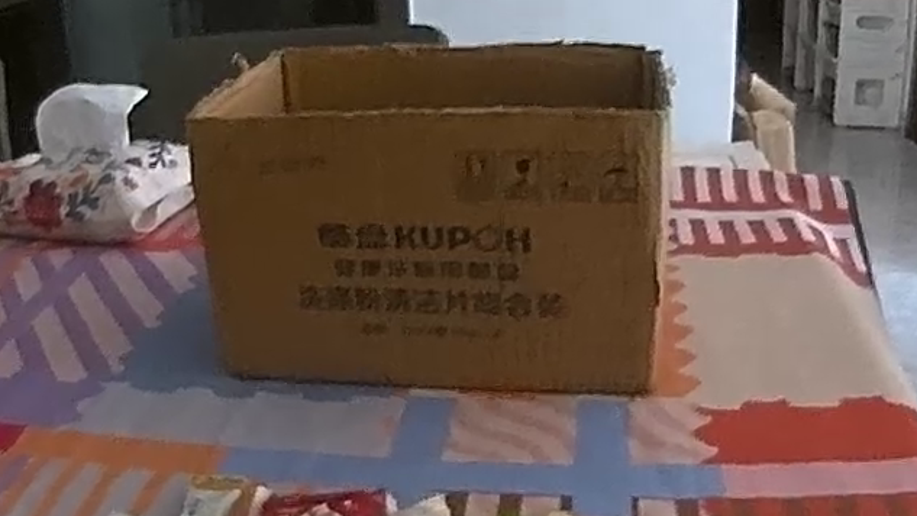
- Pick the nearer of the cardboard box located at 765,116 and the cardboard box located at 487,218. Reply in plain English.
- Between the cardboard box located at 765,116 and the cardboard box located at 487,218, the one that comes first in depth is the cardboard box located at 487,218.
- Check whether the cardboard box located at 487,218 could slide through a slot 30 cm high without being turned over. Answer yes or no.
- yes
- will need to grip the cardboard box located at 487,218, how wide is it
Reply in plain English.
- The cardboard box located at 487,218 is approximately 22.8 cm in width.
